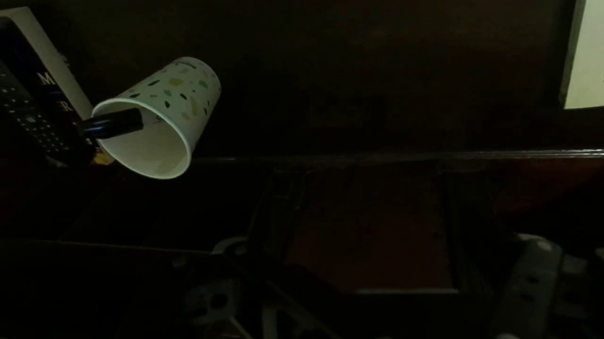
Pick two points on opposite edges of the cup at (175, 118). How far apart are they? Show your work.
Real size ≈ 12.3 cm
Edges: (111, 155), (220, 93)
Size in the image = sqrt((220 - 111)^2 + (155 - 93)^2) = 125 px
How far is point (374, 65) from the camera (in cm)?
32.9
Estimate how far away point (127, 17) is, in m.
0.35
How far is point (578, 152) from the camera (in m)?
0.34
